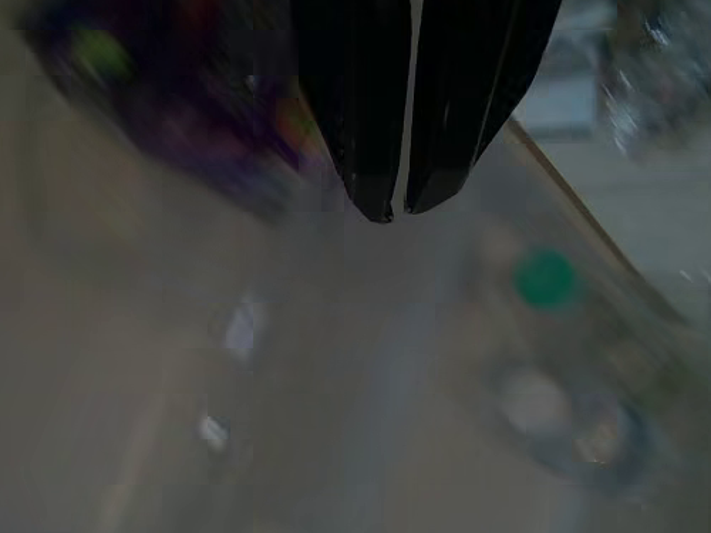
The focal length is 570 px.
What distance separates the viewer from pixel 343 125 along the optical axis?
3.15 inches

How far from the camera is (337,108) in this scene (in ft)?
0.255

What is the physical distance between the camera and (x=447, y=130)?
78 mm

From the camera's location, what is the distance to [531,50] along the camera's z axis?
0.072m

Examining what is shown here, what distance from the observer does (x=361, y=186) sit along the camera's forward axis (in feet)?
0.278

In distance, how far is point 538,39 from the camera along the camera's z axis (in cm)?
7.1

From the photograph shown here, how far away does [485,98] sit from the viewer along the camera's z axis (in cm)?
7.4
